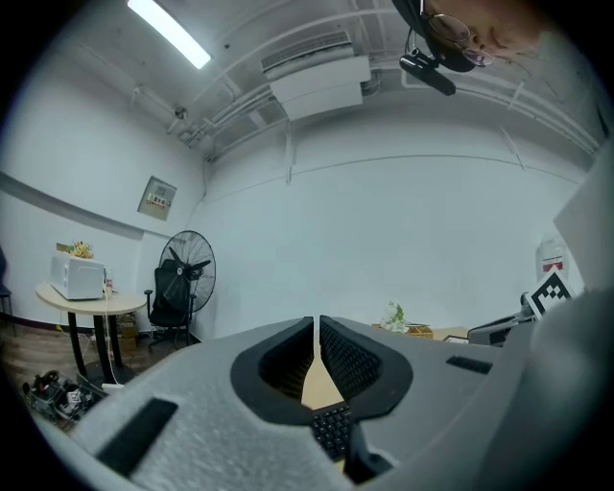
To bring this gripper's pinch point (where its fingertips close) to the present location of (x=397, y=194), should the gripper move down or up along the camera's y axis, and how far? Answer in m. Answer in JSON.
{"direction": "up", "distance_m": 0.450}

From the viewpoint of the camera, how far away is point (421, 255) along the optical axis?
0.84 metres

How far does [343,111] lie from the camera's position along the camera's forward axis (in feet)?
4.64

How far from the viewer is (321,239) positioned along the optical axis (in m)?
1.13

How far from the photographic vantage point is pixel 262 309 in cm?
118.1

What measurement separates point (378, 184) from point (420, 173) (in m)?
0.39

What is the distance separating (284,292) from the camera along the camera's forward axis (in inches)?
45.04

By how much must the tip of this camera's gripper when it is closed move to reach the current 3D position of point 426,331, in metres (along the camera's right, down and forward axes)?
(0.556, 0.366, 0.421)

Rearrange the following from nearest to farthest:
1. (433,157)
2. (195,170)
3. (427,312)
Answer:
(427,312) → (433,157) → (195,170)

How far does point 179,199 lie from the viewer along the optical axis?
66.60 inches

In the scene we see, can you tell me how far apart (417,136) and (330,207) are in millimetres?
1158

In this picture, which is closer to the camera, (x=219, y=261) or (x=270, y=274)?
(x=270, y=274)

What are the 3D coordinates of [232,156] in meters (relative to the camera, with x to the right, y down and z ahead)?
(-1.265, -1.447, 1.983)

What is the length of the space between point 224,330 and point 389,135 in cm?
263.5

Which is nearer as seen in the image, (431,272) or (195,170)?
(431,272)

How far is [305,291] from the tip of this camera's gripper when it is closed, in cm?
101.8

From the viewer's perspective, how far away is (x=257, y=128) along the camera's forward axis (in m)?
1.69

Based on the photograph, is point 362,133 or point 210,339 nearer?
point 362,133

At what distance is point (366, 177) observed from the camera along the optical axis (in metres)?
1.11

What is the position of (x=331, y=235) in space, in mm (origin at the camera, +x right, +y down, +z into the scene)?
(164, -77, 1109)

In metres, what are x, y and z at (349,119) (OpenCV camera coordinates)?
(0.460, -1.477, 1.348)

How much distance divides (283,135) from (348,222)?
1.55 m

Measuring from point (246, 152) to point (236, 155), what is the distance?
0.23 metres

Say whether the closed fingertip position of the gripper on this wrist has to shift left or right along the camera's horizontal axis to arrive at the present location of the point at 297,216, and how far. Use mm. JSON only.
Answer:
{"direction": "left", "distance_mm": 117}

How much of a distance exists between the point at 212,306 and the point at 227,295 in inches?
12.73

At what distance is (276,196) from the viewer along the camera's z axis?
1.41m

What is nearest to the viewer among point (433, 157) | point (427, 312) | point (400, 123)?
point (427, 312)
